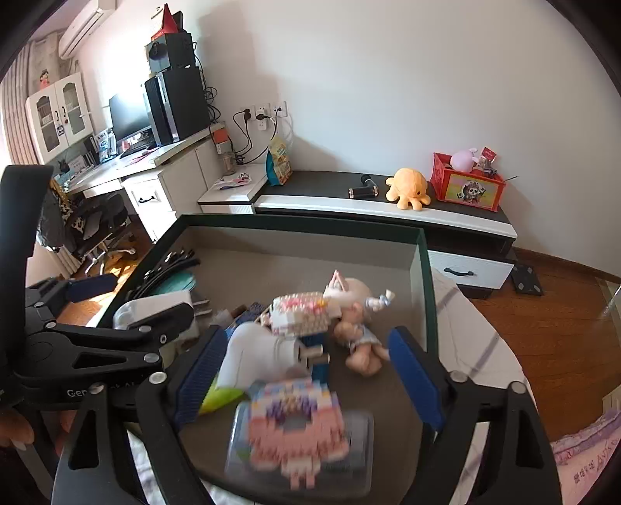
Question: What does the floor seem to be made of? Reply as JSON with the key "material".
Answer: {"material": "wood"}

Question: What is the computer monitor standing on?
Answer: The white desk

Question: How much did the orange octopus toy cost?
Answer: The photo can't show what the octopus toy cost, so I can't tell.

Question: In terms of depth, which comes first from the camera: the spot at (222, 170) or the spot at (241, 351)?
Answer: spot at (241, 351)

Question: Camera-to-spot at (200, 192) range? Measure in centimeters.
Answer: 105.0

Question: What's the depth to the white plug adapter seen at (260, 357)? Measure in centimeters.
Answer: 13.8

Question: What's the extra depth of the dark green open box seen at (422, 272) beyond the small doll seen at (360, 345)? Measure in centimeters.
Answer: 2.8

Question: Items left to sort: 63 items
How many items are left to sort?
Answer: There are 63 items left to sort.

